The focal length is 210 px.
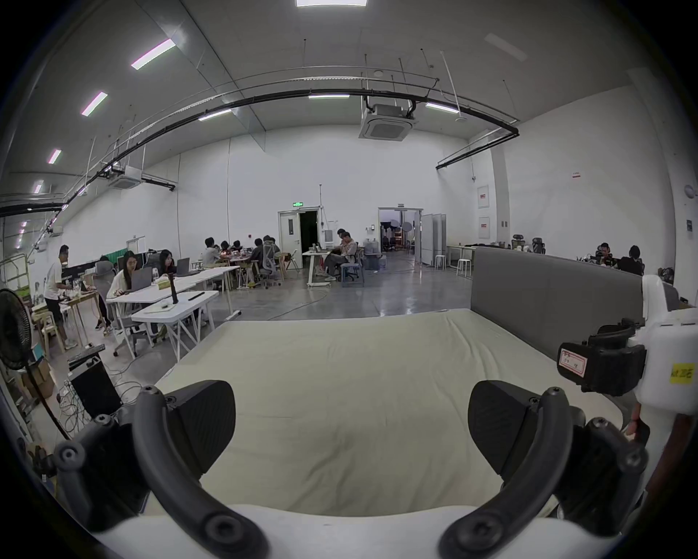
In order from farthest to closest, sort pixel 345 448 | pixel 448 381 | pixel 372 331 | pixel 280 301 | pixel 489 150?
1. pixel 489 150
2. pixel 280 301
3. pixel 372 331
4. pixel 448 381
5. pixel 345 448

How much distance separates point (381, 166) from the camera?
667.2 cm

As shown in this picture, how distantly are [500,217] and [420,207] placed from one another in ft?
10.160

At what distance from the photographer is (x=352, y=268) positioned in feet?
16.042

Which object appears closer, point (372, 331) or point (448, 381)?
point (448, 381)

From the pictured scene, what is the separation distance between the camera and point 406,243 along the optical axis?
820.5 cm

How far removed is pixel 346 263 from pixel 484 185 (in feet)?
21.316

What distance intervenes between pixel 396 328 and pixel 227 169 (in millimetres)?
8193

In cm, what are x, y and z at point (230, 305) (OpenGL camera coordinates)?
(-173.1, -37.1, -269.4)

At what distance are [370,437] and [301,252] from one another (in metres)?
6.932

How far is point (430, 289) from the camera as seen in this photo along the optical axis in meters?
4.239

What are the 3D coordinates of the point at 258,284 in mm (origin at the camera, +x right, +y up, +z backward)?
(-2258, -116, -4824)

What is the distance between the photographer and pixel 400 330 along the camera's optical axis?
125.0 cm

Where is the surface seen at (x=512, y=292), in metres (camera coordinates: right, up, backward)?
(1.000, -0.078, -1.015)

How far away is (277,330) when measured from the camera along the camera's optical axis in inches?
51.34

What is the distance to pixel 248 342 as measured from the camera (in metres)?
1.128

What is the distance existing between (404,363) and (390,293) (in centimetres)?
315.5

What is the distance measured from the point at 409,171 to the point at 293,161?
13.808 feet

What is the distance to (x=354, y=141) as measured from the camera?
6.401 meters

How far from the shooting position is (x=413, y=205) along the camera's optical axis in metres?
7.047

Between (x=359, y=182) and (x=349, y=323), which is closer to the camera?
(x=349, y=323)

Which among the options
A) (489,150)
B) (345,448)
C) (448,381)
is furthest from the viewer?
(489,150)

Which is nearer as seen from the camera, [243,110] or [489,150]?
[243,110]
